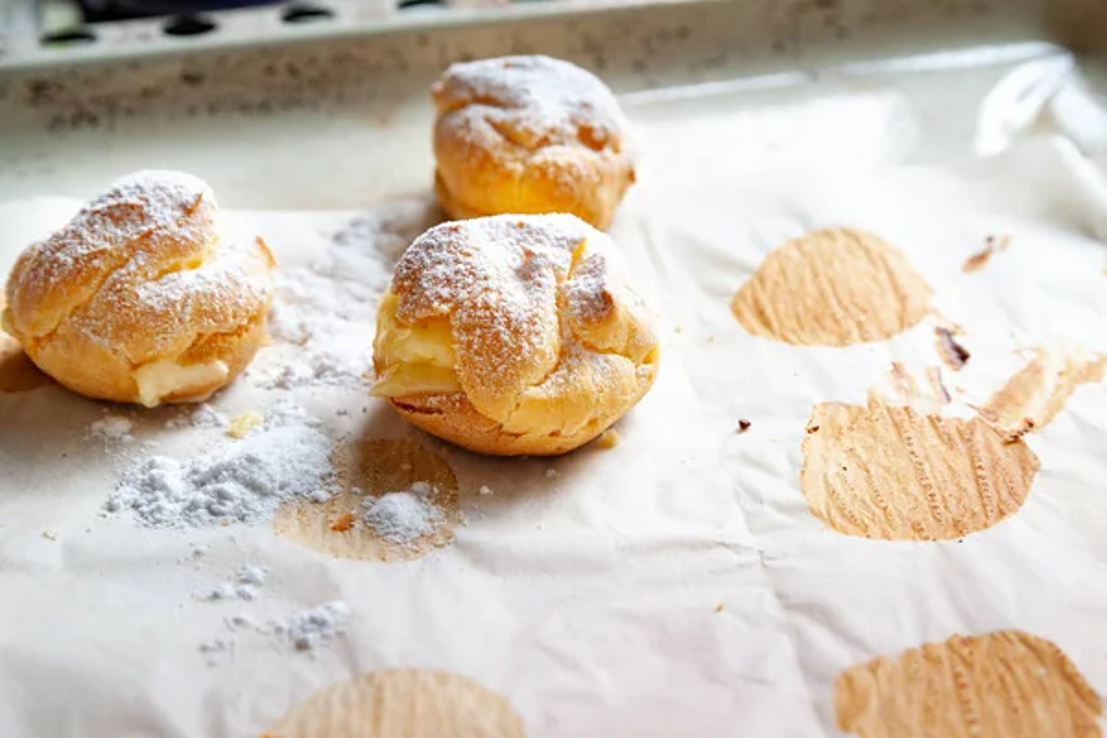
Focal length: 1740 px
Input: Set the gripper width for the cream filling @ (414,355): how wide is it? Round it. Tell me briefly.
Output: About 1 inch across.
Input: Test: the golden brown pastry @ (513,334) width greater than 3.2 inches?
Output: nope
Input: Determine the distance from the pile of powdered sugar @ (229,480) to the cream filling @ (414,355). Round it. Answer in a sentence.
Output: The distance is about 2 inches.
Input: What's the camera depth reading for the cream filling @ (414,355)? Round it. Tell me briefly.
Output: 15 inches or so.
